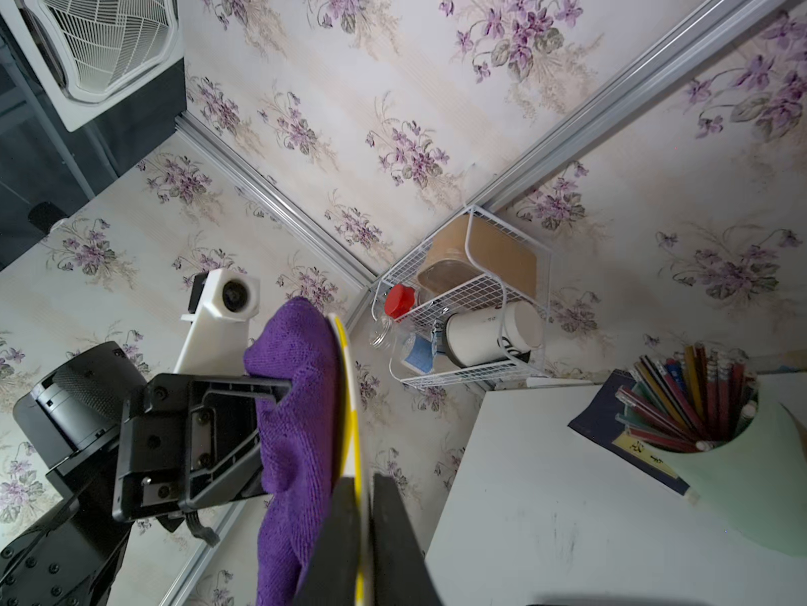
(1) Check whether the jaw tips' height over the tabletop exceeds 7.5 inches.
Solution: Yep.
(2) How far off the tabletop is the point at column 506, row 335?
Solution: It's 10.4 inches up.
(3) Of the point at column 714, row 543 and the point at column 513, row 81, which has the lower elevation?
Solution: It's the point at column 714, row 543.
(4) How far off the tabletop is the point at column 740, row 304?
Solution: Its height is 2.4 inches.
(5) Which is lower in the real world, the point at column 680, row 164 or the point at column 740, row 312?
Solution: It's the point at column 740, row 312.
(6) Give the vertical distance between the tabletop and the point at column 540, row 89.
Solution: Its height is 16.7 inches.
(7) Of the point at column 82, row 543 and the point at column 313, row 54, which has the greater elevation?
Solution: The point at column 313, row 54 is higher.
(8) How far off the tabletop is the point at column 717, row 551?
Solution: Its height is 0.0 inches.
